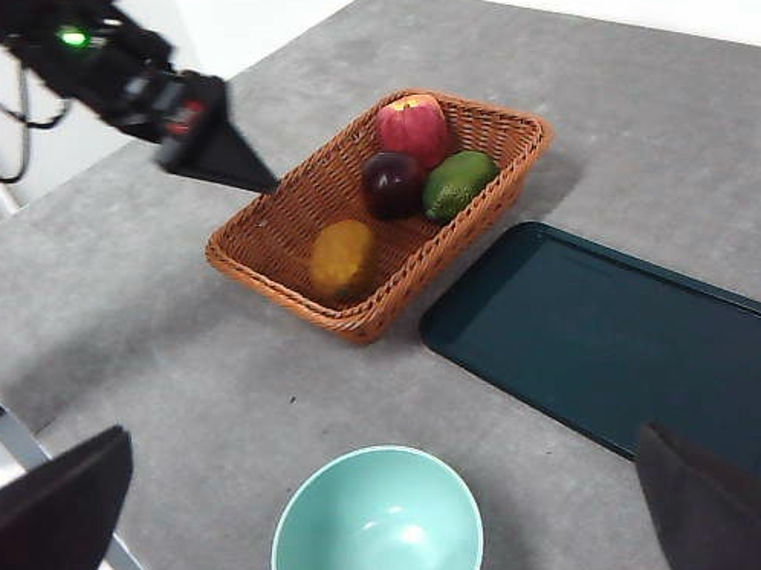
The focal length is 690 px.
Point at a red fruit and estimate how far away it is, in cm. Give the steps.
Pixel: (413, 126)
Opposite edges: (382, 147), (447, 122)
Apparent span = √((447 - 382)² + (147 - 122)²) = 70 px
Physical span ≈ 6.7 cm
Distance from the camera = focal length × physical span / apparent span = 690 × 6.7 / 70 = 66.0 cm
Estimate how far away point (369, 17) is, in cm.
100.1
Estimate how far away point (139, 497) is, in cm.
50.2
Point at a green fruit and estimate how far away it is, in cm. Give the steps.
Pixel: (460, 184)
Opposite edges: (424, 212), (485, 154)
Apparent span = √((485 - 424)² + (212 - 154)²) = 84 px
Physical span ≈ 7.4 cm
Distance from the camera = focal length × physical span / apparent span = 690 × 7.4 / 84 = 60.8 cm
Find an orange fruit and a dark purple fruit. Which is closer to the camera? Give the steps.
Orange fruit: at (341, 260), depth ≈ 55.2 cm
Dark purple fruit: at (393, 184), depth ≈ 61.0 cm
Compare the depths: 55.2 < 61.0
Answer: orange fruit
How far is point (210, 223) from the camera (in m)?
0.72
